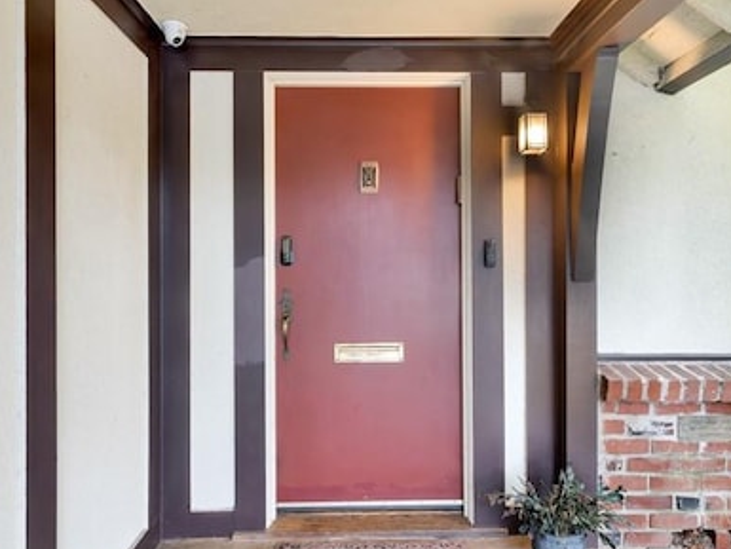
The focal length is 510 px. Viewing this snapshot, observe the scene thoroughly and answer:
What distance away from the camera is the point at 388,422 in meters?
2.32

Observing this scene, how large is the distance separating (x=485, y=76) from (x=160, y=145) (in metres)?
1.41

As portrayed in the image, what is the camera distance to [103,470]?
1721 mm

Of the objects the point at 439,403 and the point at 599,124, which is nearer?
the point at 599,124

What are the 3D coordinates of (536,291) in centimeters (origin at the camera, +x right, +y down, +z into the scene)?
(73, 7, 221)

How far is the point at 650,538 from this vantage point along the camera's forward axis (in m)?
2.16

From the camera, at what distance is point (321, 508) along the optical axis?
2.35 m

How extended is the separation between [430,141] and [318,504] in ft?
5.57

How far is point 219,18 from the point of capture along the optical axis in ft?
6.29

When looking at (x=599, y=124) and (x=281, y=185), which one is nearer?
(x=599, y=124)

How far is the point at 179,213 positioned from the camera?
2.15 metres

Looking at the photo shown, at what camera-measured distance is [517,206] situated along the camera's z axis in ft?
7.23

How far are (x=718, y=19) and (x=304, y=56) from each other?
1.55 meters

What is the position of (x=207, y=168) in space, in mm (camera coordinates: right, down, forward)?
(-674, -459, 2159)

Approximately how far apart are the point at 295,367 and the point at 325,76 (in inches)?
50.6

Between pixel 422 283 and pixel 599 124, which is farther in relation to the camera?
pixel 422 283

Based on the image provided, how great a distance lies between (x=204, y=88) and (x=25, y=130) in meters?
0.99

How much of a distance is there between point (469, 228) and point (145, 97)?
56.3 inches

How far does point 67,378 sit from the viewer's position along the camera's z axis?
1.50 meters

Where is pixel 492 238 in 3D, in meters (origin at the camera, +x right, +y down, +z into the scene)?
(0.55, -0.16, 2.20)

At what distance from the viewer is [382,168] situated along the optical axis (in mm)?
2260
